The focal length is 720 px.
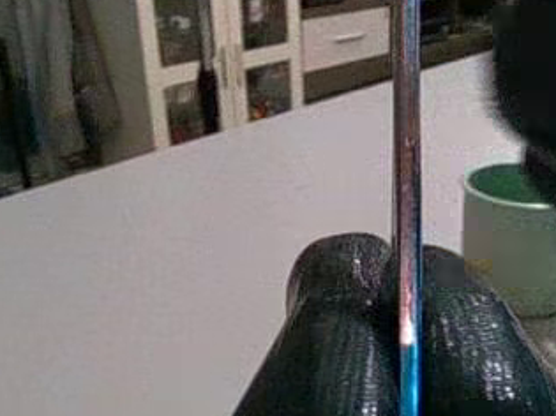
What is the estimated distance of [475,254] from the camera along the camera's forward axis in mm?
450

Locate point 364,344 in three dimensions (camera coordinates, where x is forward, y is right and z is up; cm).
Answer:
(6.7, 0.8, -1.3)

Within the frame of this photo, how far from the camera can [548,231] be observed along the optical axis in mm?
414

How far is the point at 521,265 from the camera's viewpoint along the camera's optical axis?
1.409 feet

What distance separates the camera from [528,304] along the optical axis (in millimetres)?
438

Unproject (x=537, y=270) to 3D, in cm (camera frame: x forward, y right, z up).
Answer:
(42.7, 16.0, -3.9)

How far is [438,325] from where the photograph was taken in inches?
2.83

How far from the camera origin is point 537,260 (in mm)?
424

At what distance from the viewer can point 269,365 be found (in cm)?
6.9

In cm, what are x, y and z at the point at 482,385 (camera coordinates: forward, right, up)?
(6.3, 1.9, -1.6)

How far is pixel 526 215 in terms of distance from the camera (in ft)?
1.36

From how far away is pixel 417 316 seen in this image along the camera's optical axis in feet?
0.23
